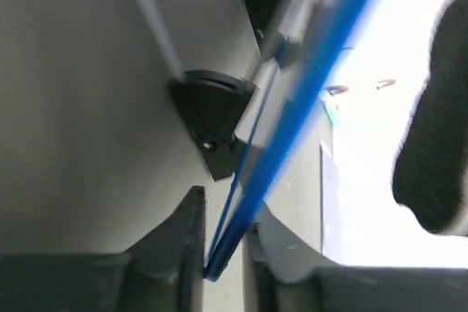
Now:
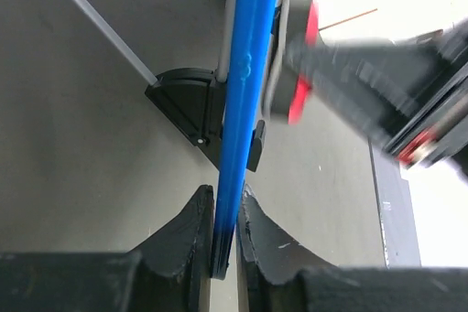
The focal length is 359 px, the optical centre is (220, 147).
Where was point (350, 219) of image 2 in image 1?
[304, 235]
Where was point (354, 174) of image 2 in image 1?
[310, 194]
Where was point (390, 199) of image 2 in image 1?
[331, 222]
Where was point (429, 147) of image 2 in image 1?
hidden
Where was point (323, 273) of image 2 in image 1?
on the gripper
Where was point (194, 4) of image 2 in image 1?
[220, 11]
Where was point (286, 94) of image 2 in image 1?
moved
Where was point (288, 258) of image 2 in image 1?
on the gripper
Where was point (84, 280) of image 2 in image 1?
on the gripper
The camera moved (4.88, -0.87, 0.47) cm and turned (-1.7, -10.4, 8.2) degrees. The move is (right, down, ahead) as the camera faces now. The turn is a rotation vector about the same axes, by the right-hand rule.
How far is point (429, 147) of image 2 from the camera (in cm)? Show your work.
Same point in image 1: hidden, so can't triangulate
Estimated depth ≈ 19.6 cm
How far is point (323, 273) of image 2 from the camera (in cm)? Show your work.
Same point in image 1: it moves with the camera, so can't triangulate
Estimated depth ≈ 3.3 cm
